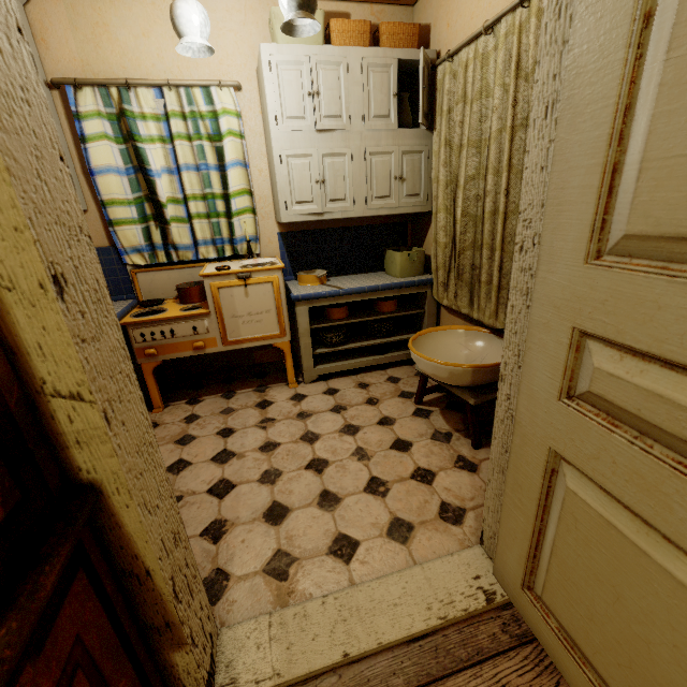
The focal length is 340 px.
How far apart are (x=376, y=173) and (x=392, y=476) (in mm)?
2237

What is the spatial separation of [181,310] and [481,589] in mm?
2569

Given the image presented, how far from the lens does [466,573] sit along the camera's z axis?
4.59 ft

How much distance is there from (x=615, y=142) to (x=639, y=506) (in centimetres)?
78

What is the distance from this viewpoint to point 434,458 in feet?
6.79

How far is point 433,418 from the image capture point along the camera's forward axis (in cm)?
246

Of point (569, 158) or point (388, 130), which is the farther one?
point (388, 130)

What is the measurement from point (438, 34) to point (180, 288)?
9.05 feet

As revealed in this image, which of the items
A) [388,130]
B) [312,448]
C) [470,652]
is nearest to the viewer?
[470,652]

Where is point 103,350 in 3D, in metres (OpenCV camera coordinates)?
(-0.50, 0.01, 0.72)

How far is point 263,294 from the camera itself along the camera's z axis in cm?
266

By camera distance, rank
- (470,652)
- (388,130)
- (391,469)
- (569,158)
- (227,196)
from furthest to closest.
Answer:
(227,196), (388,130), (391,469), (470,652), (569,158)

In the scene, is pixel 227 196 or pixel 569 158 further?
pixel 227 196

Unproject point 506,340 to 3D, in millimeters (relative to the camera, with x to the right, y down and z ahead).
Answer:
(541, -9, 1143)

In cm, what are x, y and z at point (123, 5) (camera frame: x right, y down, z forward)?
(-151, -233, 237)

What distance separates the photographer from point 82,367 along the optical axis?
0.63 metres

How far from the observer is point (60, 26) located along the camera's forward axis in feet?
7.63

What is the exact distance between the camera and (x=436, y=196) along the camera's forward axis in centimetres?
272

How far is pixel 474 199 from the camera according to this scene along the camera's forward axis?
230 cm

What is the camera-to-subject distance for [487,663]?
3.77 feet

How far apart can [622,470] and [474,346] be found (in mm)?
1747

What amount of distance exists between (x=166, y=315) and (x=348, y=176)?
174 cm

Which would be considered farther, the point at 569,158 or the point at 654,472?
the point at 569,158
